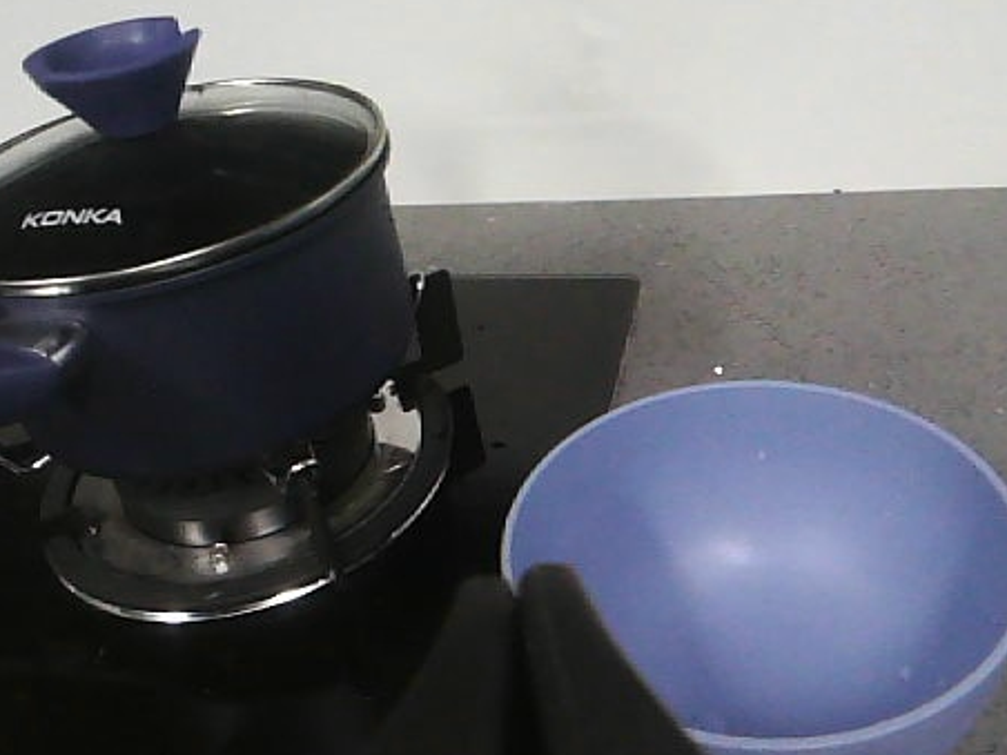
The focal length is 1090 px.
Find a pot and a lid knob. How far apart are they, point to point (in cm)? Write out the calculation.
Pot: pixel (172, 261), depth ≈ 34.4 cm
Lid knob: pixel (119, 72), depth ≈ 38.4 cm
Difference across the image ≈ 7.6 cm
Depth difference = 38.4 - 34.4 = 4.0 cm
Total distance = √(difference across the image² + depth difference²) = √(7.6² + 4.0²) = 8.6 cm
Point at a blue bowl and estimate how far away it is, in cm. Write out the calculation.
Pixel: (812, 569)
Opposite edges: (622, 408), (972, 722)
Size in the image = √((972 - 622)² + (722 - 408)²) = 470 px
Real size ≈ 14.6 cm
Depth = focal length · real size / size in the image = 1090 · 14.6 / 470 = 33.9 cm
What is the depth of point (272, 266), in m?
0.359
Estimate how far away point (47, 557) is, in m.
0.450
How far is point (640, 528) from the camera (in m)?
0.372
